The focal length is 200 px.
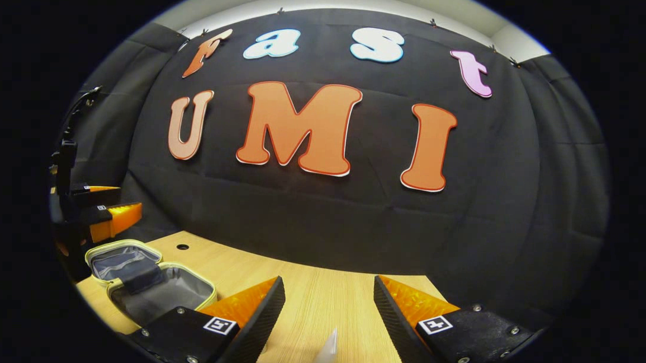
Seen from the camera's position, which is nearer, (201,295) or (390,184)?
(201,295)

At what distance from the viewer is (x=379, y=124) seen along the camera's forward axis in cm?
49.3

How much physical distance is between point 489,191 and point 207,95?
107.9 centimetres

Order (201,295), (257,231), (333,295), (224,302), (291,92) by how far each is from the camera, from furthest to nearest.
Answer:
(257,231), (291,92), (333,295), (201,295), (224,302)

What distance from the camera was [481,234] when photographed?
49.2 centimetres

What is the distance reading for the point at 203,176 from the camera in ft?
1.92

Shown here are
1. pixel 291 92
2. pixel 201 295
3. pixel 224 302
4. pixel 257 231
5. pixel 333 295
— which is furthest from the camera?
pixel 257 231

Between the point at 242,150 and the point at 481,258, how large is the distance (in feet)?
3.32

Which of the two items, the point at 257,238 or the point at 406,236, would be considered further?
the point at 257,238

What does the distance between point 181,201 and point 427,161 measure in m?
0.92

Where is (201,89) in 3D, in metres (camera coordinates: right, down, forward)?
(-0.470, -0.422, 0.540)

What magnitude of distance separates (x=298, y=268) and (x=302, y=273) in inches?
1.43

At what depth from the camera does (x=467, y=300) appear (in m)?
0.52

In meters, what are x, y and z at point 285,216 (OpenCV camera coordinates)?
(-0.117, 0.121, 0.573)

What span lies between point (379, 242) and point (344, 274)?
17.5cm

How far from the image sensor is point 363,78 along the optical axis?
1.572 ft

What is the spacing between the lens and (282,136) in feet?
1.73

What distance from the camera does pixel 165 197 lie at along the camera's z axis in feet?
2.07

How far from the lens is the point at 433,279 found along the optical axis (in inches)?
21.46

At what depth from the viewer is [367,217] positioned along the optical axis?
1.775 feet

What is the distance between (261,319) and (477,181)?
0.68 m

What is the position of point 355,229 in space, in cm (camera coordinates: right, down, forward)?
(9.7, 16.6, 55.3)

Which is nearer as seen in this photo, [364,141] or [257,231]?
[364,141]
